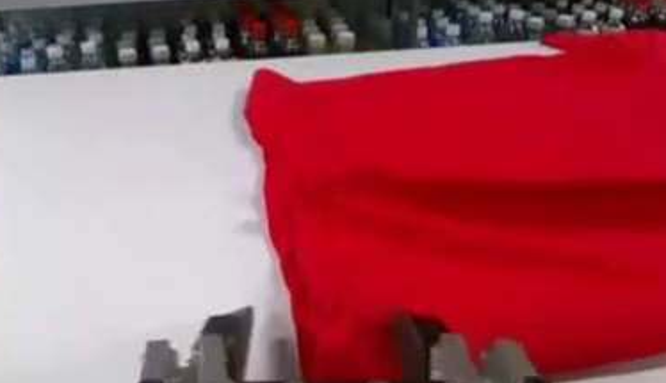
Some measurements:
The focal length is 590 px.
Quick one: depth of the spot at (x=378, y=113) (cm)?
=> About 45.6 cm
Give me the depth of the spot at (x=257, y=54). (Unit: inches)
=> About 53.4 in
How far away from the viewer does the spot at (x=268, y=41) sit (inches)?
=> About 54.0 in
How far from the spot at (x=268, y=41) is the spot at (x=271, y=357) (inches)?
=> About 47.3 in
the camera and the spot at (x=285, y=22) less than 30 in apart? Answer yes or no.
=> No
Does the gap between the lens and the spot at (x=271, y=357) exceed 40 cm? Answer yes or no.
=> No
